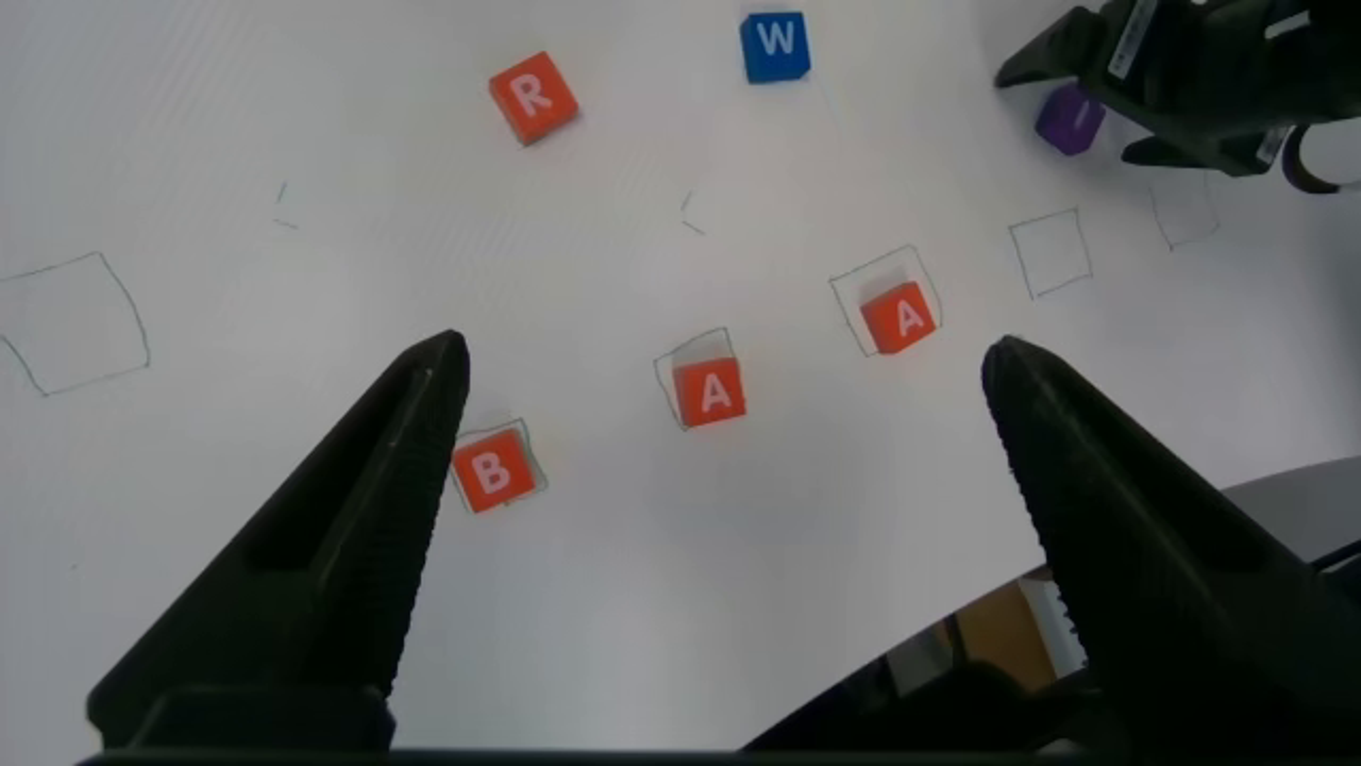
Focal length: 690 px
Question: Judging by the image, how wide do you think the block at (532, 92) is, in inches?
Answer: Close to 1.2in.

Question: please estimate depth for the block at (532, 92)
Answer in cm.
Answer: Looks like 31.0cm.

